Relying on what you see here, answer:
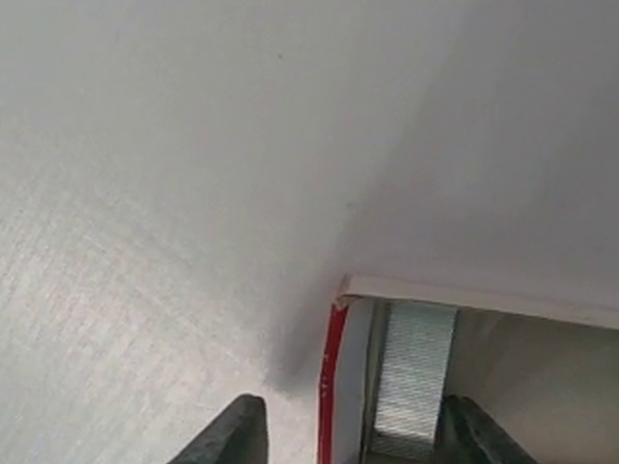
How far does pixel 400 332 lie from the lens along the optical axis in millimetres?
146

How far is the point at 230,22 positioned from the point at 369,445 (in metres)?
0.08

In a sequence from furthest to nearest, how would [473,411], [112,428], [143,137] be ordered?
[112,428]
[143,137]
[473,411]

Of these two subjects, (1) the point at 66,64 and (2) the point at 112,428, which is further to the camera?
(2) the point at 112,428

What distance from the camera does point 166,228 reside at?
150 mm

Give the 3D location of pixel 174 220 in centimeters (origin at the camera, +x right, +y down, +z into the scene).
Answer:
(-2.4, -0.2, 14.9)

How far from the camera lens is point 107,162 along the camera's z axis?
14.9 centimetres

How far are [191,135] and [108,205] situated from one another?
0.02 metres

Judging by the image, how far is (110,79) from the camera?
5.66 inches

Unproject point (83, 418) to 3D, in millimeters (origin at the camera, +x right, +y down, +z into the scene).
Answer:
(-45, 38, 168)

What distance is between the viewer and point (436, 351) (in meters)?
0.14

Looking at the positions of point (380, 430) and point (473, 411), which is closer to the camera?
point (473, 411)

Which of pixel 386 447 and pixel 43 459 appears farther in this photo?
pixel 43 459

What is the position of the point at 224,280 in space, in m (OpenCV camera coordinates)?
(-0.015, 0.009, 0.151)

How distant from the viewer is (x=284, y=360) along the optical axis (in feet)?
0.50

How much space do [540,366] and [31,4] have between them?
4.13 inches

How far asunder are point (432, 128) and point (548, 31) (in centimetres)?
2.3

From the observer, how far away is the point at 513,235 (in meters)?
0.14

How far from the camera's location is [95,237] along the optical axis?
15.4cm

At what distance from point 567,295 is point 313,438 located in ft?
0.18

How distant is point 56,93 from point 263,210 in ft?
0.13

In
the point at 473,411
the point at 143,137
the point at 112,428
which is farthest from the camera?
the point at 112,428

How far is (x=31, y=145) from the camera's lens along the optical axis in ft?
0.49
